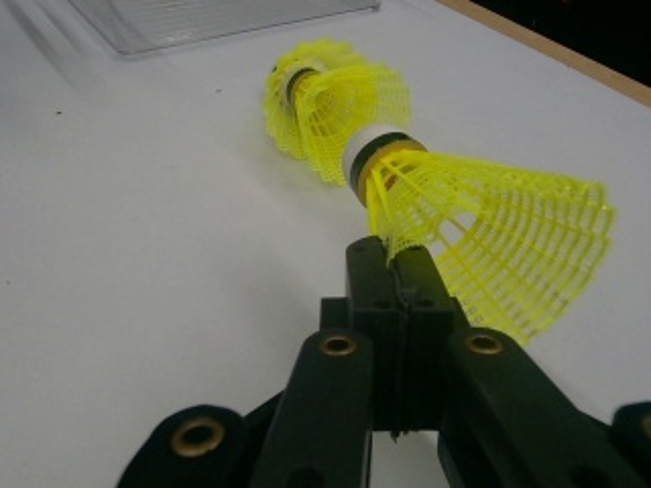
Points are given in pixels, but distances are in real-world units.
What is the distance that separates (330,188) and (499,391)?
191mm

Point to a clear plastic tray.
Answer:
[220, 17]

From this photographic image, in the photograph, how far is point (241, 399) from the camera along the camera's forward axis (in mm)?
160

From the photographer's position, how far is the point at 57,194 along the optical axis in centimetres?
21.9

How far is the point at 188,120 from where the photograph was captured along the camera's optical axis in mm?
270

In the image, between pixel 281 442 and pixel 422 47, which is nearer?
pixel 281 442

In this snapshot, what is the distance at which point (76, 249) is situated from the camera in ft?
0.649

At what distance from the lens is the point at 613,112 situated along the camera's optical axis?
33.7 centimetres

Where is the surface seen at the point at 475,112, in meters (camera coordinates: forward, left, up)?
(0.314, -0.108, 0.095)

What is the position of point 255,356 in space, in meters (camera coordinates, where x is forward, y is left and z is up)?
(0.172, 0.027, -0.043)

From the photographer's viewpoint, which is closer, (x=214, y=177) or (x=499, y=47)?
(x=214, y=177)

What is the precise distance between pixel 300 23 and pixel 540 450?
1.317ft

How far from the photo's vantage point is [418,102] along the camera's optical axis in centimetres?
31.6

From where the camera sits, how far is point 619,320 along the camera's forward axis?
0.658 ft

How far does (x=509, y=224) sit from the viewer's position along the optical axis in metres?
0.135

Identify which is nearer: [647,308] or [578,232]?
[578,232]

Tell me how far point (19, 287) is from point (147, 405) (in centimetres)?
7.7
